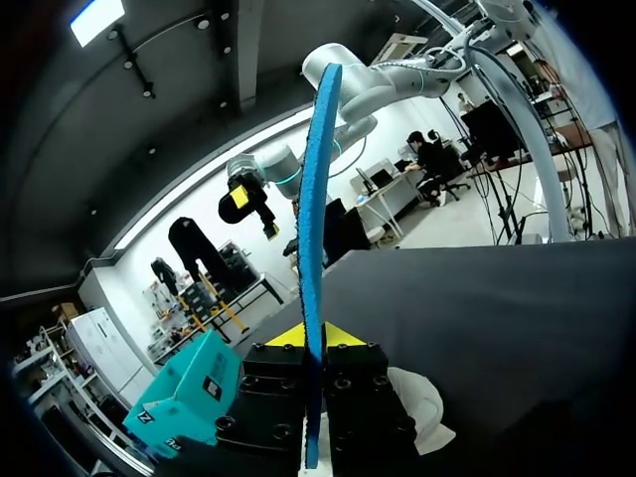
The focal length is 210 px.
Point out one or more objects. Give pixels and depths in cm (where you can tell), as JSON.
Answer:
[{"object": "insole", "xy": [317, 199], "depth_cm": 7.6}, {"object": "shoe", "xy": [422, 401]}]

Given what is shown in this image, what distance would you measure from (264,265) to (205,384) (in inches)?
110.92

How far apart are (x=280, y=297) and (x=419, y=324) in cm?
293.7

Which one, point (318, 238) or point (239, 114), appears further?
point (239, 114)

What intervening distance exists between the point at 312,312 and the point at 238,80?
3.030 m

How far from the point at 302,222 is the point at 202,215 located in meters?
3.400

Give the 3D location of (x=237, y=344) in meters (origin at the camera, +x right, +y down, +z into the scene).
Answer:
(-0.355, 0.450, 0.815)

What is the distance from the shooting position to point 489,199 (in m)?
1.913

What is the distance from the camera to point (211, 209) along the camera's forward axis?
297.6 centimetres

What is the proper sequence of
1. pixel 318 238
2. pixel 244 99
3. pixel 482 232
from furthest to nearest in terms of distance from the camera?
pixel 244 99 > pixel 482 232 > pixel 318 238

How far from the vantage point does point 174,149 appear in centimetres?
249.6

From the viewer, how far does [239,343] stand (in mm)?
802

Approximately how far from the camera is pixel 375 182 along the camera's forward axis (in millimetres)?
3348

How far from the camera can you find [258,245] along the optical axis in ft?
10.264

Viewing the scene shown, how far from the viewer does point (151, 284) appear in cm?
265.3

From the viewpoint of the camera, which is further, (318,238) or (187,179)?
(187,179)

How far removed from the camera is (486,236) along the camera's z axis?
1.483m

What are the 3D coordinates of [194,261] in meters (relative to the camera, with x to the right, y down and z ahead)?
(-1.228, 0.183, 1.855)
